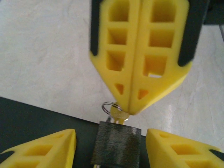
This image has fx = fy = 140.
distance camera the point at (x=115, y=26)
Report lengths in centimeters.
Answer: The camera is 6.6 cm from the point at (x=115, y=26).
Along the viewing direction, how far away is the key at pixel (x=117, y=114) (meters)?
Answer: 0.097 m from the camera.
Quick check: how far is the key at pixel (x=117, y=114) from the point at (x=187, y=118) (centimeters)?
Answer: Around 27.9 cm, point to point.
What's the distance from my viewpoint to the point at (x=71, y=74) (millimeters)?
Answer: Close to 321 mm.
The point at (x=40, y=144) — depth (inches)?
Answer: That's 2.8 in.
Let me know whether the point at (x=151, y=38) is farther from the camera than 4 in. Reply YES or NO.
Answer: NO
